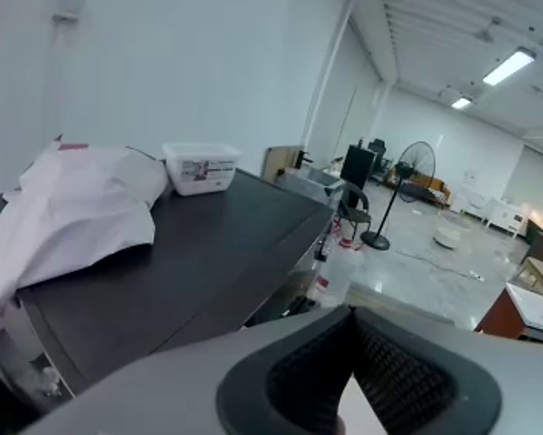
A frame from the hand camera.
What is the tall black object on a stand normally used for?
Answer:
Blowing air to cool people
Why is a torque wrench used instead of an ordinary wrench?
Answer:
It lets you tighten a fastener to a specific torque, so it is neither too loose nor too tight.
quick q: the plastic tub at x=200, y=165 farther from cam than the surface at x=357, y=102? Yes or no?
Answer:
no
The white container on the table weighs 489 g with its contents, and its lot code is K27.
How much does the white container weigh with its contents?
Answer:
It weighs 489 g with its contents.
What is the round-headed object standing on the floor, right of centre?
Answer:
Fan
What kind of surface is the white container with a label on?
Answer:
A dark tabletop
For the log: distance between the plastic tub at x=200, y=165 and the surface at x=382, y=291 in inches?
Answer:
79.4 inches
